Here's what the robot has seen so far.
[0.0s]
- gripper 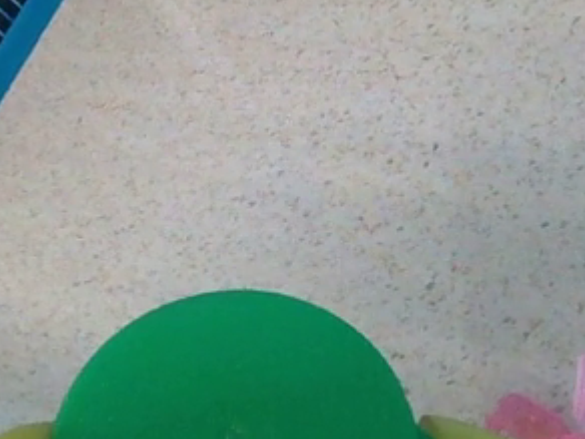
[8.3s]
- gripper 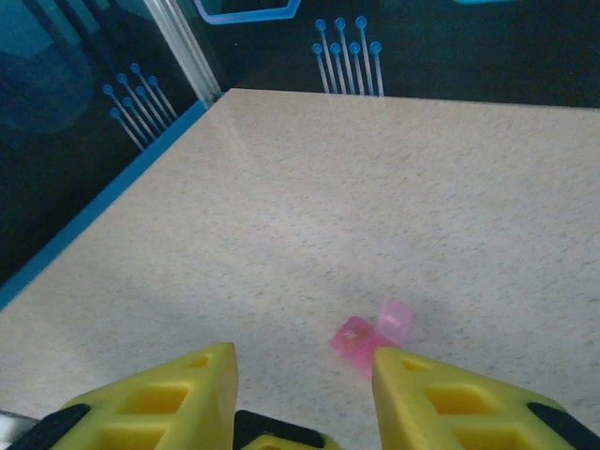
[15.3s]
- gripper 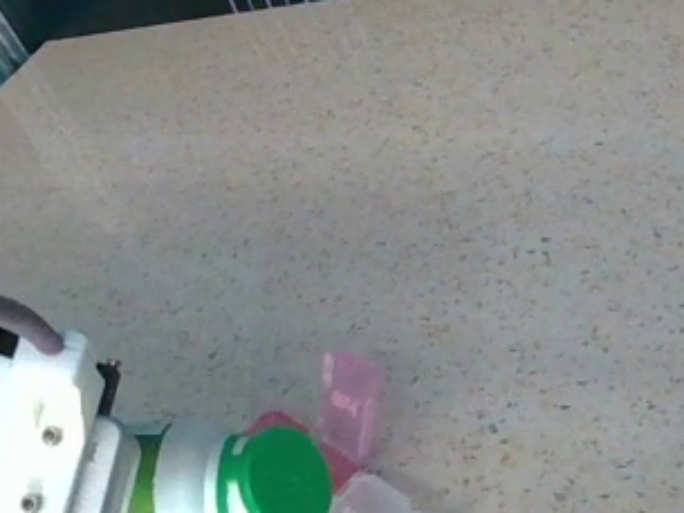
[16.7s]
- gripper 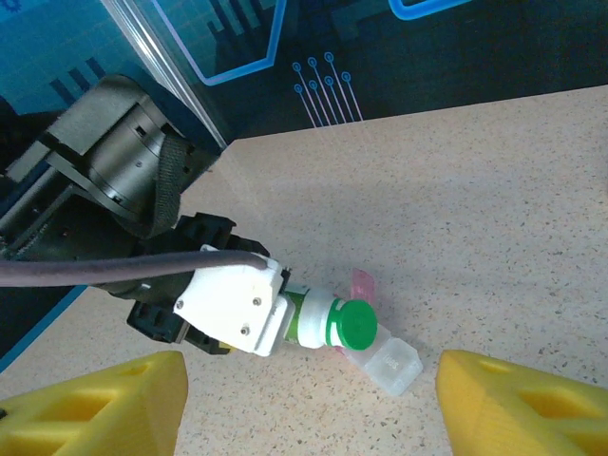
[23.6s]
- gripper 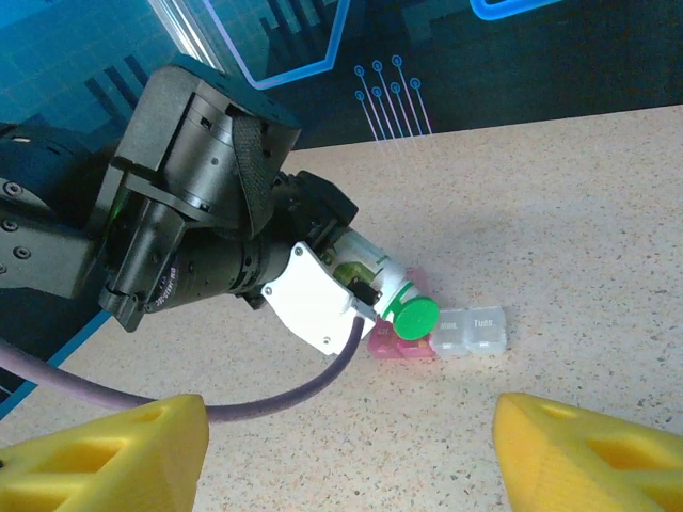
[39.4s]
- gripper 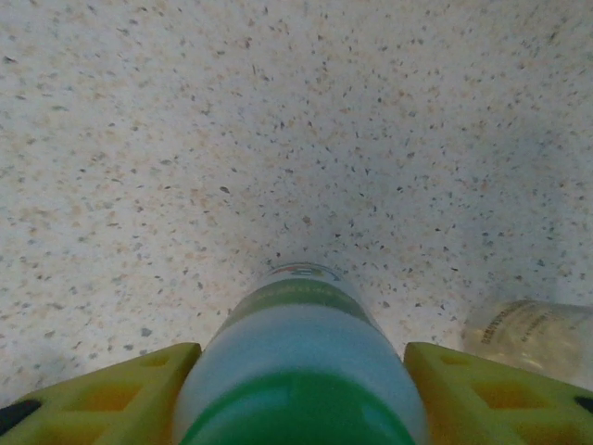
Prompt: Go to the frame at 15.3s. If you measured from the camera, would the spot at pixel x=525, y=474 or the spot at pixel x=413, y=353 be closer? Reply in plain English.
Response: Going with the spot at pixel x=525, y=474.

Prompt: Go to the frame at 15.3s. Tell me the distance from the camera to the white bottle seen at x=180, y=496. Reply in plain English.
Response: It's roughly 26.8 cm from the lens.

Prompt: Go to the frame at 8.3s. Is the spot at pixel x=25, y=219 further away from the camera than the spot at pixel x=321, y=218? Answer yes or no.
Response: yes

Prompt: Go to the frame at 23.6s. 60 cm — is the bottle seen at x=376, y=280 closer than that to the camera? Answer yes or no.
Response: yes

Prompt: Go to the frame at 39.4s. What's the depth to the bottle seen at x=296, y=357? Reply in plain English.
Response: Depth: 6.4 cm.

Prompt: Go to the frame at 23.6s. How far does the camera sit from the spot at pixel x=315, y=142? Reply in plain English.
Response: Close to 84.5 cm.

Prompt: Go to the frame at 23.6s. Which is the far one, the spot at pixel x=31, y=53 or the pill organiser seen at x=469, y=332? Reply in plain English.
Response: The spot at pixel x=31, y=53 is deeper.

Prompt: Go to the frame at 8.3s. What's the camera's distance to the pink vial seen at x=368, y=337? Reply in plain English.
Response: The camera is 34.6 cm from the pink vial seen at x=368, y=337.

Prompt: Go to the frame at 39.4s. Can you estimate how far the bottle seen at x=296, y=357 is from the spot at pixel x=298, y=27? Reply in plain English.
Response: Around 16.7 cm, point to point.

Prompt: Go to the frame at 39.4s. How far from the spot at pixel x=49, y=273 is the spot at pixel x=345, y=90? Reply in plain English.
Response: Roughly 15.6 cm in a straight line.

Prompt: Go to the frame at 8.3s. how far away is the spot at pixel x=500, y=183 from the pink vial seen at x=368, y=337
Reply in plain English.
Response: My estimate is 25.5 cm.

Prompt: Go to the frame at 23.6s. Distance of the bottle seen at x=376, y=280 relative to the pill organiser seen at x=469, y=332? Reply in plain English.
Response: 9.1 cm

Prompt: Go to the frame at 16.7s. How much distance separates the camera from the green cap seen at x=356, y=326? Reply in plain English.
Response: That's 27.6 cm.

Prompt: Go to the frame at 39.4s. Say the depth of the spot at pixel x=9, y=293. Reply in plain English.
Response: It's about 14.8 cm away.

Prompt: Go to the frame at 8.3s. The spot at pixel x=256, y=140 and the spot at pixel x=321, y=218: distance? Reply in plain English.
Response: Straight line: 24.7 cm.

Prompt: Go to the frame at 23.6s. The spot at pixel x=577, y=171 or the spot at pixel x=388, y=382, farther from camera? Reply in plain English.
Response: Looks like the spot at pixel x=577, y=171.

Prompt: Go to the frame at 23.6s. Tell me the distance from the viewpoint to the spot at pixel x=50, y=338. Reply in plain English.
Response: The spot at pixel x=50, y=338 sits about 69.3 cm away.

